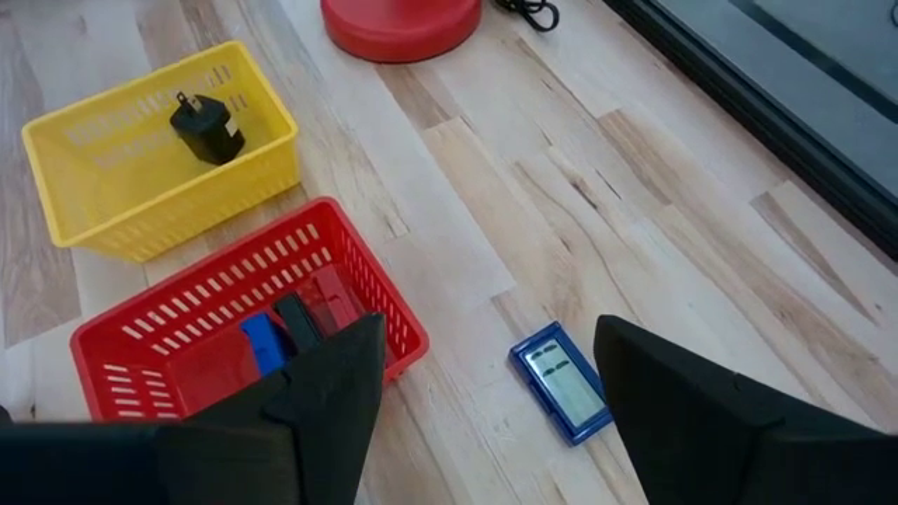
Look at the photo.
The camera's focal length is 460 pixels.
The off-center distance of the red tray at pixel <141, 349> from the gripper centerline is 0.187 metres to the left.
The fingertips would draw level with the red tray at pixel <141, 349> after a forward move of 0.128 metres.
Looking through the wrist camera, the vertical separation between the gripper's forward line and the red tray at pixel <141, 349> is 0.085 metres down.
